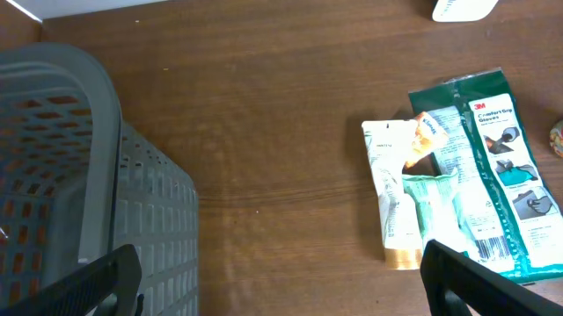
Question: left or right of the gripper, the grey slotted plastic basket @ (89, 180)?
1) right
2) left
Answer: 2) left

Question: The grey slotted plastic basket — depth?
1) 33 centimeters
2) 17 centimeters
Answer: 2) 17 centimeters

Question: how far ahead along the gripper direction is the teal packet @ (505, 205)
1) 25 centimeters
2) 50 centimeters
Answer: 1) 25 centimeters

